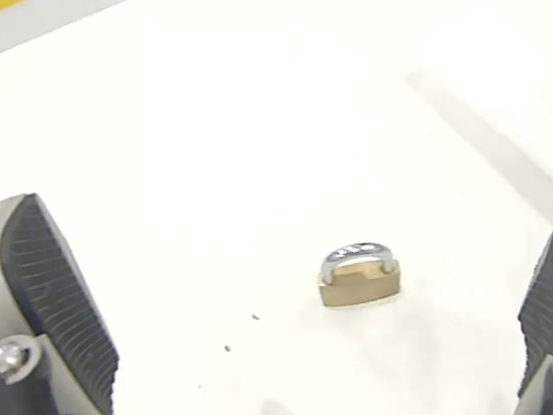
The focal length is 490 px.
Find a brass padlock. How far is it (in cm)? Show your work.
Pixel: (358, 277)
Endpoints: (319, 282), (398, 265)
Apparent size = sqrt((398 - 319)**2 + (282 - 265)**2) = 81 px
Physical size ~ 4.0 cm
Distance = focal length * physical size / apparent size = 490 * 4.0 / 81 = 24.2 cm
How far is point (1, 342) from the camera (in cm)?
7.9
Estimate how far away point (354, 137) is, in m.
0.338
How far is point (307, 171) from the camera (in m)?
0.329
